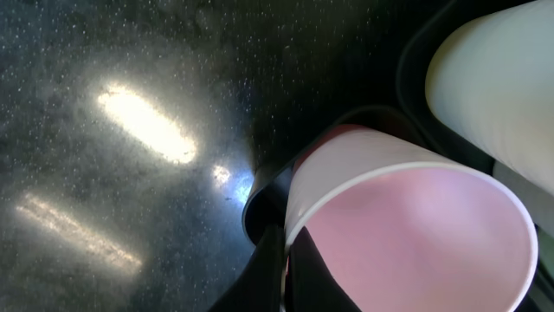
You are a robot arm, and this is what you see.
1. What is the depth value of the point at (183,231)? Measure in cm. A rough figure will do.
17 centimetres
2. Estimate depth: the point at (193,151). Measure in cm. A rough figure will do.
16 centimetres
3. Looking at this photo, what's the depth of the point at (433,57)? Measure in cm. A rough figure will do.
15 centimetres
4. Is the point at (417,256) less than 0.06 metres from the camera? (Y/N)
N
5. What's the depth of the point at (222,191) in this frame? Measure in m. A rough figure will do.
0.17 metres
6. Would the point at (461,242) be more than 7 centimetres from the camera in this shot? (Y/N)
Y
